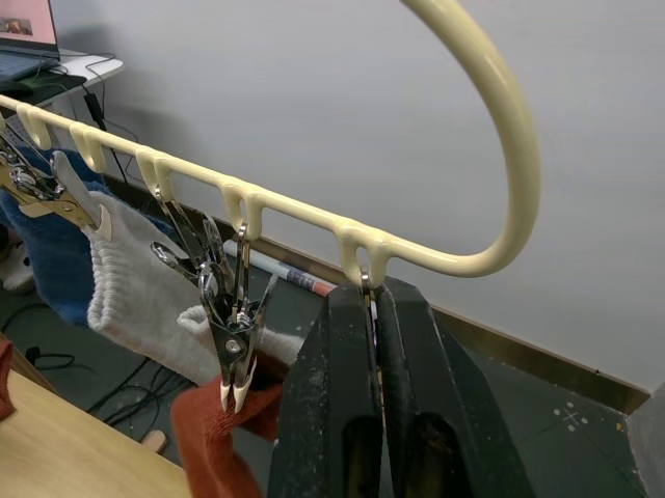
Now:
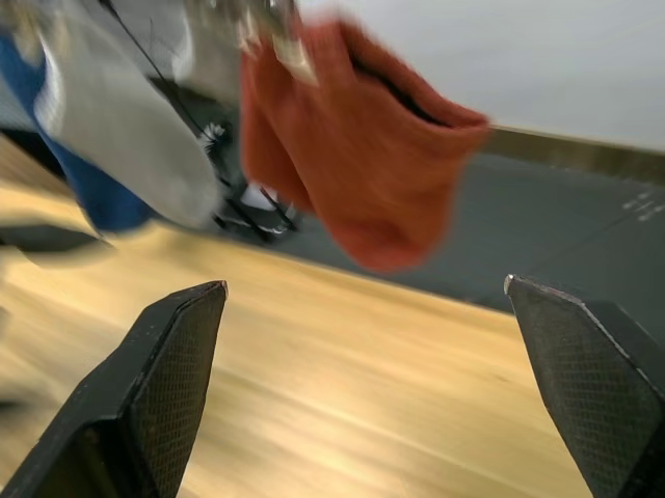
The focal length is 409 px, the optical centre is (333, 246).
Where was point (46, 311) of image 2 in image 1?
out of view
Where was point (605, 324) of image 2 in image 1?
on the gripper
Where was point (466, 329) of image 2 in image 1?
out of view
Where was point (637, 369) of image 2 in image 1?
on the gripper
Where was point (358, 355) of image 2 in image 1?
out of view
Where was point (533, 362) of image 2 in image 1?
on the gripper
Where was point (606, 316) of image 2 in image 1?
on the gripper
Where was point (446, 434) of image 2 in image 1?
out of view
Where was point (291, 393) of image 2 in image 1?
out of view
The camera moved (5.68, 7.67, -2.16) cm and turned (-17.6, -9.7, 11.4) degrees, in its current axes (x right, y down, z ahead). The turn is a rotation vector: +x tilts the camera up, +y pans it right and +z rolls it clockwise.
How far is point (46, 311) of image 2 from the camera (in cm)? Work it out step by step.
Match in image 1: out of view, so can't triangulate
Depth ≈ 38.6 cm
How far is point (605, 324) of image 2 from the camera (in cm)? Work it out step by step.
Match in image 1: it moves with the camera, so can't triangulate
Depth ≈ 7.0 cm
